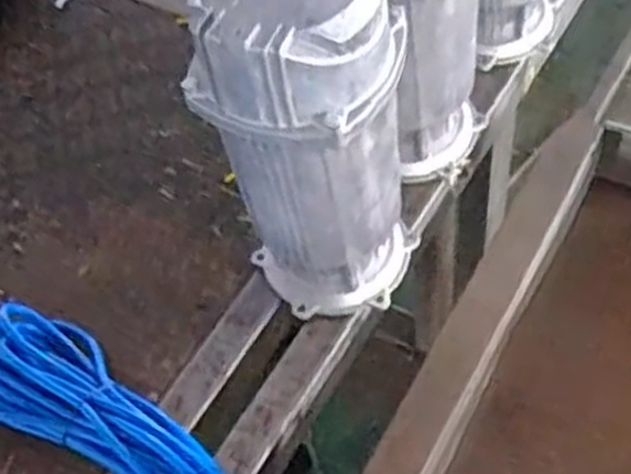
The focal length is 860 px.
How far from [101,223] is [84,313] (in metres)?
0.094

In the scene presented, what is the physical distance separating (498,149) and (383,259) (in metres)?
0.296

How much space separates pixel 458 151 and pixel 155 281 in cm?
30.2

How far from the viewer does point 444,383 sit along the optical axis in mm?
680

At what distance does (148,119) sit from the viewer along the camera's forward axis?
86.2 centimetres

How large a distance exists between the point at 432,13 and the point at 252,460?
0.362 m

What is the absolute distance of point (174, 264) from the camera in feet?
2.550

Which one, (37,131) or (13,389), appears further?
(37,131)

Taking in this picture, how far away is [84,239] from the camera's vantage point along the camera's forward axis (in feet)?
2.638

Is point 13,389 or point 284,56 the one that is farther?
point 13,389

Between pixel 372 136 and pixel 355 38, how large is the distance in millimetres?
80

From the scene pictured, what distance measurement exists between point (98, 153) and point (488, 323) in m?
0.413

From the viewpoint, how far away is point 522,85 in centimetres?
89.7

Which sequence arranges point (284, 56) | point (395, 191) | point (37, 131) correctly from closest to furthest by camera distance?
1. point (284, 56)
2. point (395, 191)
3. point (37, 131)

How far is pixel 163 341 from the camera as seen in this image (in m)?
0.735

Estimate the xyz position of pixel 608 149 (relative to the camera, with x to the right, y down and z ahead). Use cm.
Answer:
(28.5, -8.4, 82.9)

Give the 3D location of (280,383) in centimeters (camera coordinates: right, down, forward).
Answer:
(-2.8, 11.9, 69.3)

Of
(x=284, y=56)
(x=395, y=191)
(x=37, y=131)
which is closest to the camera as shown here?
(x=284, y=56)

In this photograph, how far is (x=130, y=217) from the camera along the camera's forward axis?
0.812 metres

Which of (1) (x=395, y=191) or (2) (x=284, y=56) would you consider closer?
(2) (x=284, y=56)

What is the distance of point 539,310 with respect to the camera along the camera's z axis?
0.863m

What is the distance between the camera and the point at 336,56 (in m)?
0.507

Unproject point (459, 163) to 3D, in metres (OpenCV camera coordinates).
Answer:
(0.138, -0.069, 0.819)
